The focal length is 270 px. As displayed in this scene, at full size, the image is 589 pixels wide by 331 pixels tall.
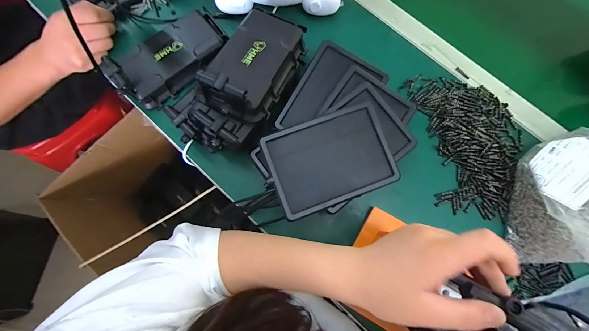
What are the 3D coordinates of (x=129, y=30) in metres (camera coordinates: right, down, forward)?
(-0.296, -0.242, 0.493)

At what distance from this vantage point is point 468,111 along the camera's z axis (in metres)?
0.424

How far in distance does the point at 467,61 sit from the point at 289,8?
1.041ft

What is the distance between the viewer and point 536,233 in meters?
0.360

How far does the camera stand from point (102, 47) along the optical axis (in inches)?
17.90

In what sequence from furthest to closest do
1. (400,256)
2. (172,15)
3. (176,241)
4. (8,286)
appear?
(8,286), (172,15), (176,241), (400,256)

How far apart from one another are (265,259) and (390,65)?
35.9cm

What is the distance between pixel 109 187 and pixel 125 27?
0.685 meters

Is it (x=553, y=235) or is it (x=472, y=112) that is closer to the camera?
(x=553, y=235)

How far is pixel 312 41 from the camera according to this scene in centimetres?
43.8

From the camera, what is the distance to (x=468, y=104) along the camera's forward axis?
428mm

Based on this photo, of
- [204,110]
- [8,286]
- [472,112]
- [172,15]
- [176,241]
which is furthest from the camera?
[8,286]

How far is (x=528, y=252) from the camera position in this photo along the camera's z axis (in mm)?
370

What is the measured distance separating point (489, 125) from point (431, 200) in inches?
6.04

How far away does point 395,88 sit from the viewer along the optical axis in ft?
1.438

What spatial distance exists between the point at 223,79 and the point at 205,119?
0.064m

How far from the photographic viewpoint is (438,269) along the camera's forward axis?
0.196m

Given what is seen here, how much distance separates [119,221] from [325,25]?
1153 mm

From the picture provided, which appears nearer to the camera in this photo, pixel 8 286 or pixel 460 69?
pixel 460 69

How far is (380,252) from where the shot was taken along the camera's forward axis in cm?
23.5

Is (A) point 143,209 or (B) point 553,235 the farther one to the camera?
(A) point 143,209

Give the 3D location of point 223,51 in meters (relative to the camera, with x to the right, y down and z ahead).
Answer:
(-0.094, -0.152, 0.365)

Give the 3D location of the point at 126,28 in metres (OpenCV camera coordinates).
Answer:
(-0.301, -0.245, 0.493)
